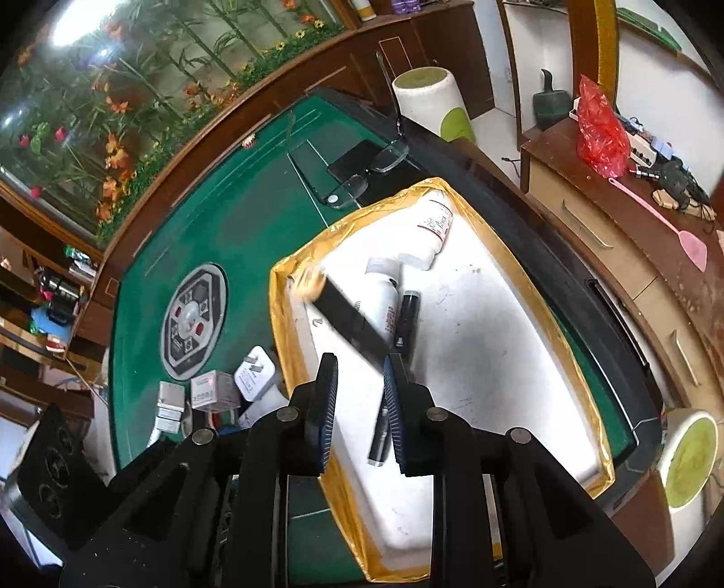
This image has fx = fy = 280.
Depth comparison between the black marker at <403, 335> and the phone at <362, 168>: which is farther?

The phone.

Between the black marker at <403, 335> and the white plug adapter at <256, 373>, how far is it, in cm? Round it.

15 centimetres.

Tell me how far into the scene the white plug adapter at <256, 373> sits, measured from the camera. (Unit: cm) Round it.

25 centimetres.

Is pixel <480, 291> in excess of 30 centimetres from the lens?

Nope.

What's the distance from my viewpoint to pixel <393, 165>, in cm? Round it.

30 centimetres.

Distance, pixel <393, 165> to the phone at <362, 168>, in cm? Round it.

4 centimetres.

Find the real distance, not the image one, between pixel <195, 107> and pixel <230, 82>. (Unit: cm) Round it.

20 centimetres.

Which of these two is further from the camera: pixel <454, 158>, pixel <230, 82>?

Pixel <230, 82>.

